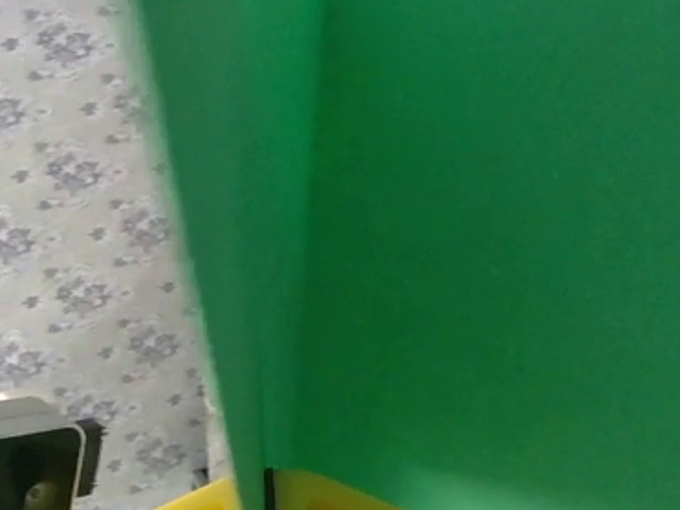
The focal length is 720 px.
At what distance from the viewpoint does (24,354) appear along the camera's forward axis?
0.622 m

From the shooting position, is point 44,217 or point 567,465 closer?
point 567,465

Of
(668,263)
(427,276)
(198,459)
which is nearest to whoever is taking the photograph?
(668,263)

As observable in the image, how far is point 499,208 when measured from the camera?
0.536 feet

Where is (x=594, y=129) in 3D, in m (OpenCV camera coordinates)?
(0.052, -0.026, 0.155)

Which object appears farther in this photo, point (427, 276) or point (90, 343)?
point (90, 343)

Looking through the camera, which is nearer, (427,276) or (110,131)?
(427,276)

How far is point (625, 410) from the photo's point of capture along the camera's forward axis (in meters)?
0.152

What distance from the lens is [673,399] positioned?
148 mm

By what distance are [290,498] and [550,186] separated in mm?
101

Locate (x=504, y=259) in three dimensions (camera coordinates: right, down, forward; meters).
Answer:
(0.036, 0.001, 0.163)

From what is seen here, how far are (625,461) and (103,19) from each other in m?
0.584

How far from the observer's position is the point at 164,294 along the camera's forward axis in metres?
0.669

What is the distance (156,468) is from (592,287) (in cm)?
62.2

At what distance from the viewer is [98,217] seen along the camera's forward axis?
632 mm

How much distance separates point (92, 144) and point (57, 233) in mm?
87

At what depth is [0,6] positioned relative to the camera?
572 mm

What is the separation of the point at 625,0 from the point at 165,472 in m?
0.650

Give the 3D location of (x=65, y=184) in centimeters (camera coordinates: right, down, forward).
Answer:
(-24.5, -6.3, 61.5)

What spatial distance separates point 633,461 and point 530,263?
0.044 meters

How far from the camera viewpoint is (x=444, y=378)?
16.8 centimetres

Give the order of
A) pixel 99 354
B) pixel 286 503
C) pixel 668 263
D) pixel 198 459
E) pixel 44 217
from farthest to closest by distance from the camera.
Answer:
pixel 198 459 > pixel 99 354 > pixel 44 217 > pixel 668 263 > pixel 286 503

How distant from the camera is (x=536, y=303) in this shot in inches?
6.29
